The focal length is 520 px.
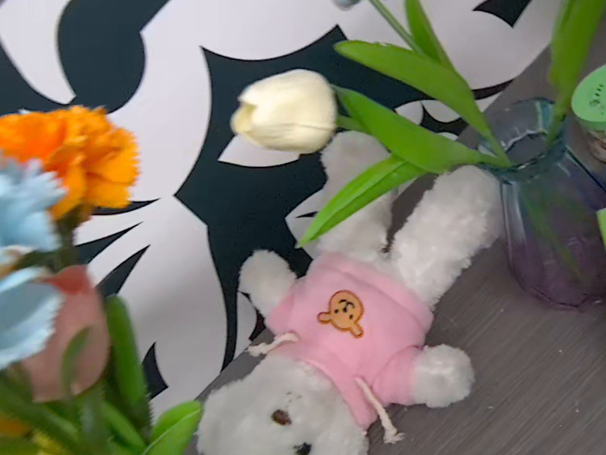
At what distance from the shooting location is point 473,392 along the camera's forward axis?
0.39 m

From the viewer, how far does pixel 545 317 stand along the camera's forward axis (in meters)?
0.39

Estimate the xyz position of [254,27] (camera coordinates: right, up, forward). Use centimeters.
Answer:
(-4.2, 17.3, 51.2)

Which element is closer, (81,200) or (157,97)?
(81,200)

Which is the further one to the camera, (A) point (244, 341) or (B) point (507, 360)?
(A) point (244, 341)

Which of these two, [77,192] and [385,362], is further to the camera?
[385,362]

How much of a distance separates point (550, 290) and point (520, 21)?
1.199 feet

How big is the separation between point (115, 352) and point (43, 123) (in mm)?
98

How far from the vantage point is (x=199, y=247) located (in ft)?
1.87

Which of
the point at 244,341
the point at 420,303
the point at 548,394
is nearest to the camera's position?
the point at 548,394

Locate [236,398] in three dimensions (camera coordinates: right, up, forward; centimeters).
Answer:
(-5.1, -13.0, 41.8)

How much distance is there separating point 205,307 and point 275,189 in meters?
0.15

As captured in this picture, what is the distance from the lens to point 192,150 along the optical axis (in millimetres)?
533

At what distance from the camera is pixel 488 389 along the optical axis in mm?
385

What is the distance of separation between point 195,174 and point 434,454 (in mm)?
337

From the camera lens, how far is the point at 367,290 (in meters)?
0.42

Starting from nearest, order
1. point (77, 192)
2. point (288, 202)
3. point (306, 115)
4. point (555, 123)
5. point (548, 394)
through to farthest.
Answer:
point (77, 192), point (306, 115), point (555, 123), point (548, 394), point (288, 202)

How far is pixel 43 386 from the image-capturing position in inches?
7.23

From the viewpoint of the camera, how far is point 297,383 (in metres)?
0.39

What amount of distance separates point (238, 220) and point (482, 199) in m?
0.27

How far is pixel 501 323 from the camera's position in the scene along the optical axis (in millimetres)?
412

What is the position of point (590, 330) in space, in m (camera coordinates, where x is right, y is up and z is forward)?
(0.214, -0.071, 0.361)

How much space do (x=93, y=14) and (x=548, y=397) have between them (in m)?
0.46
